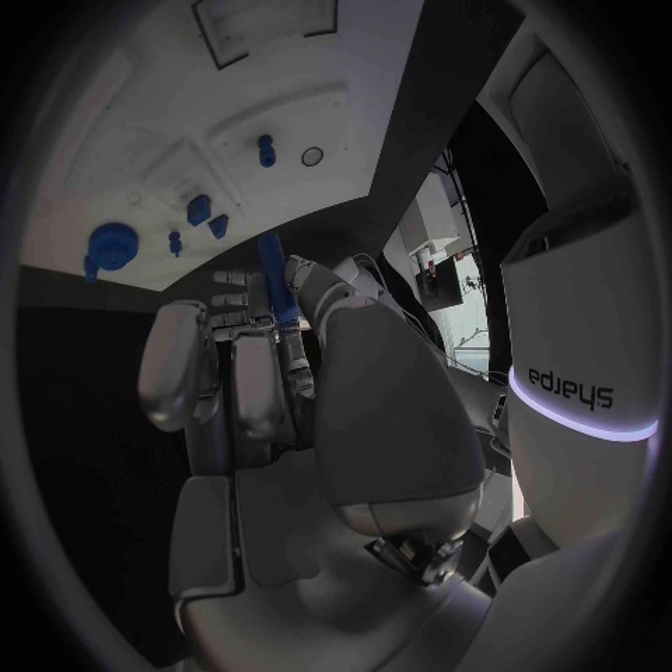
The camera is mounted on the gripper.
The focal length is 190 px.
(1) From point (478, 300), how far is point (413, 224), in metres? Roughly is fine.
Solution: 2.34m.
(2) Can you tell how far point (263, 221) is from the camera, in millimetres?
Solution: 238mm.
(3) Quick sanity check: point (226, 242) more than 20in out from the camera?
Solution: No.
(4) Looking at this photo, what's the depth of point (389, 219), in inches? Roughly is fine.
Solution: 14in.
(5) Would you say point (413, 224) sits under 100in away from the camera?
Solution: Yes.
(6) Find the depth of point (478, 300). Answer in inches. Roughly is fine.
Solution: 109in.
